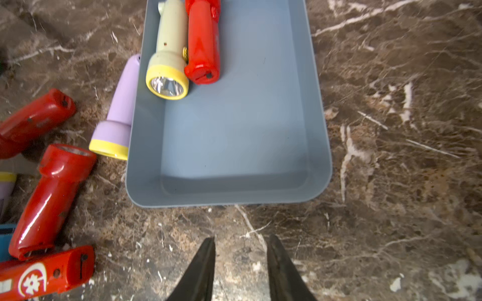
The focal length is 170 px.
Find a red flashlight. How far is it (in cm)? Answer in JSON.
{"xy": [203, 69], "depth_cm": 18.7}
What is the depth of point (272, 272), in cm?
8.3
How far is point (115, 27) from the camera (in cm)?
28.5
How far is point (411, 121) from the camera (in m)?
0.161
